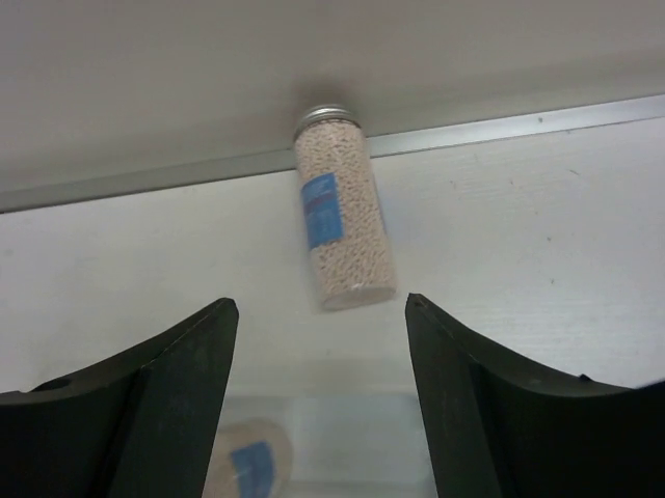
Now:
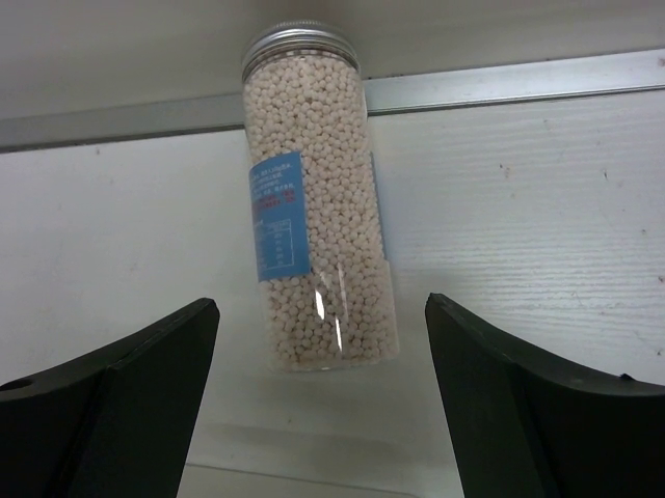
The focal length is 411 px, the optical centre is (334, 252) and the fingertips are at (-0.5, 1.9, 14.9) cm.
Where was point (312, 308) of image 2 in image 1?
[345, 258]
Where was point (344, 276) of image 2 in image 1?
[362, 240]
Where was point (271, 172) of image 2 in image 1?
[317, 185]
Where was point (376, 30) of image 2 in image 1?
[371, 108]
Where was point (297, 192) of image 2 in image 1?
[333, 195]
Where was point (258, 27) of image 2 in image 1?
[302, 108]
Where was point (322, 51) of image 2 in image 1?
[341, 119]
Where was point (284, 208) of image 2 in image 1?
[326, 203]
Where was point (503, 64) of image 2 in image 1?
[449, 125]
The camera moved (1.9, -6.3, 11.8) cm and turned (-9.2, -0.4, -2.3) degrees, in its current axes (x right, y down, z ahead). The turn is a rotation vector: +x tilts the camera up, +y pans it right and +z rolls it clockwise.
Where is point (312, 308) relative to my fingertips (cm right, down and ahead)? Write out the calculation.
Same point in image 1: (345, 258)
Lens distortion: small
Corrected for the turn = (345, 258) rotated by (9.2, 0.4, 2.3) degrees = (349, 192)
Shift in y = 192 - 308 = -116 px
Pixels from centre = 192 - 252 = -60 px
Depth = (focal length * move down - pixels from centre * move ahead) / shift = (411 * (-6.3) - (-60) * 11.8) / (-116) = (-2589.3 - (-708)) / (-116) = -1881.3 / (-116) = 16.2 cm
Right of the camera = (x - centre x) * depth / focal length = (312 - 334) * 16.2 / 411 = -0.9 cm
Down from the camera = (y - centre y) * depth / focal length = (308 - 252) * 16.2 / 411 = 2.2 cm
From the fingertips = (right, down, depth) - fingertips = (-0.9, 2.2, 16.2) - (-0.5, 1.9, 14.9) = (-0.4, 0.3, 1.3) cm
Between the fingers? maybe
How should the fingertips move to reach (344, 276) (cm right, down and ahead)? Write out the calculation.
Same point in image 1: (362, 240)
Lens distortion: small
Corrected for the turn = (362, 240) rotated by (9.2, 0.4, 2.3) degrees = (367, 174)
Shift in y = 174 - 276 = -102 px
Pixels from centre = 174 - 252 = -78 px
Depth = (focal length * move down - pixels from centre * move ahead) / shift = (411 * (-6.3) - (-78) * 11.8) / (-102) = (-2589.3 - (-920.4)) / (-102) = -1668.9 / (-102) = 16.4 cm
Right of the camera = (x - centre x) * depth / focal length = (344 - 334) * 16.4 / 411 = 0.4 cm
Down from the camera = (y - centre y) * depth / focal length = (276 - 252) * 16.4 / 411 = 1.0 cm
From the fingertips = (right, down, depth) - fingertips = (0.4, 1.0, 16.4) - (-0.5, 1.9, 14.9) = (0.9, -0.9, 1.5) cm
Between the fingers? no
